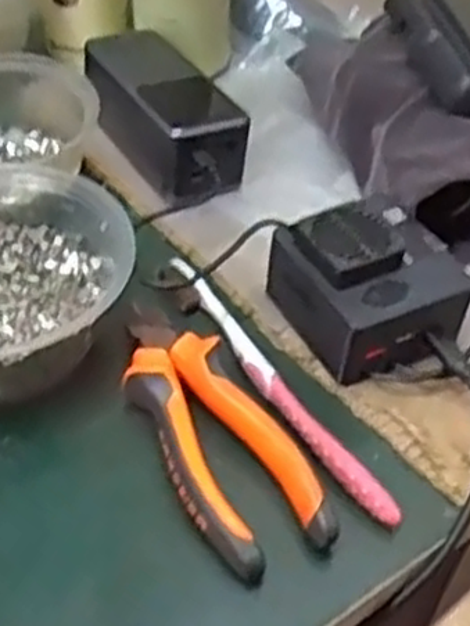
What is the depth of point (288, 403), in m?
0.45
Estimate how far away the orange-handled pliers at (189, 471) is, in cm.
43.3
